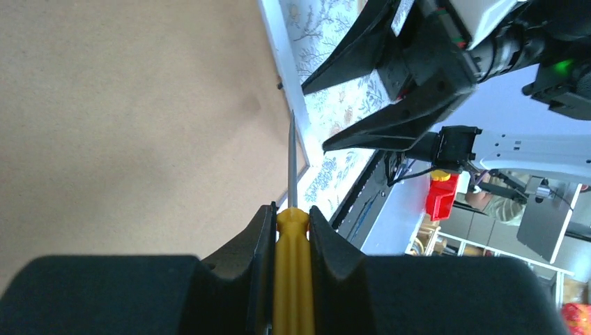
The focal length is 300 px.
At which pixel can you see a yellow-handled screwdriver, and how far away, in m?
(293,279), 0.103 m

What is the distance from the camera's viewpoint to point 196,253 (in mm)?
205

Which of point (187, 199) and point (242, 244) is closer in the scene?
point (242, 244)

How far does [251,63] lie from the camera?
208 mm

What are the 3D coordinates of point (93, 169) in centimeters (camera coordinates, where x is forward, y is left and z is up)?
(13.9, 9.5, 0.0)

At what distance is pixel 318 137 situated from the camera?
13.86 inches

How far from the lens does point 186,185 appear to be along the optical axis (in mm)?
185

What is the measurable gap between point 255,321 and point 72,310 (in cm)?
4.6

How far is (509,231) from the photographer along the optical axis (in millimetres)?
4013

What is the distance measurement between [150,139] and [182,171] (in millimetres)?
29

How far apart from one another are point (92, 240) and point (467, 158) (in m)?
0.560

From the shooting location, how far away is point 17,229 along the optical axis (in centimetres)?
12.1

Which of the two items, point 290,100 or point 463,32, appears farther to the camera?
point 290,100

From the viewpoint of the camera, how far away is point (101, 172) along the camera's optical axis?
142mm

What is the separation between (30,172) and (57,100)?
3.1cm

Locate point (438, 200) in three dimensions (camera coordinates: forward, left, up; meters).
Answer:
(1.054, -0.498, -0.105)

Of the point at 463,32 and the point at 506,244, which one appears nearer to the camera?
the point at 463,32

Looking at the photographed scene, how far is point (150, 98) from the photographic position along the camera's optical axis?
0.506ft
